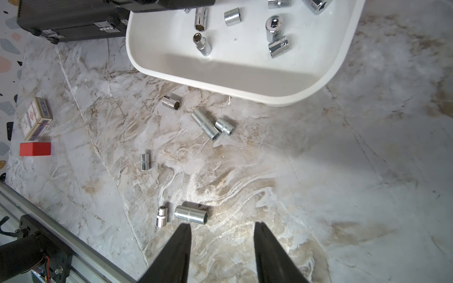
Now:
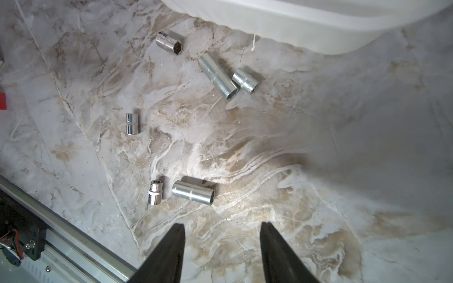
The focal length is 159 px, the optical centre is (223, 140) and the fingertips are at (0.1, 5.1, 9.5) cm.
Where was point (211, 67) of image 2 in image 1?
[200, 118]
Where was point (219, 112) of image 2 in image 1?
[208, 149]
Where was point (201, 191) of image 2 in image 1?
[197, 213]
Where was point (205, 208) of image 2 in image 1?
[202, 228]
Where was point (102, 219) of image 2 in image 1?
[119, 243]
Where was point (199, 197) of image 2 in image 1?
[196, 218]
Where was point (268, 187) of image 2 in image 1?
[249, 207]
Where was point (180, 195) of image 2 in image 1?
[181, 217]
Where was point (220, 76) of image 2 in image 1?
[206, 124]
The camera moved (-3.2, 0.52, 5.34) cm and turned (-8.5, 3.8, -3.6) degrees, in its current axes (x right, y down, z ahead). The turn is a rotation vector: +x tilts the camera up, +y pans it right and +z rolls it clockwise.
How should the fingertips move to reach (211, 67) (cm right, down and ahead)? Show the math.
Match in image 1: (200, 118)
Lens distortion: small, but non-square pixels can throw off triangulation
Depth ≈ 15.9 cm
Right of the camera ≈ -1.1 cm
Down from the camera ≈ -6.8 cm
Offset = (right, down, depth) − fingertips = (-1.1, -6.8, 15.9) − (0.1, 5.1, 9.5) = (-1.2, -11.9, 6.4) cm
Would the fingertips close on that exact spot? no
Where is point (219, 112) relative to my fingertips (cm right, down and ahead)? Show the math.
Match in image 1: (208, 149)
Lens distortion: small
Corrected for the turn = (208, 149) rotated by (8.5, -3.8, 3.6) degrees = (197, 124)
Parallax in x = 197 − 219 = -22 px
Pixels from centre = 197 − 223 = -26 px
Depth = (focal length × move right − pixels from centre × move ahead) / parallax = (159 × (-3.2) − (-26) × 5.34) / (-22) = (-508.8 − (-138.84)) / (-22) = -369.96 / (-22) = 16.8 cm
Right of the camera ≈ -0.4 cm
Down from the camera ≈ -2.8 cm
Offset = (right, down, depth) − fingertips = (-0.4, -2.8, 16.8) − (0.1, 5.1, 9.5) = (-0.5, -7.9, 7.3) cm
Would the fingertips close on that exact spot? no
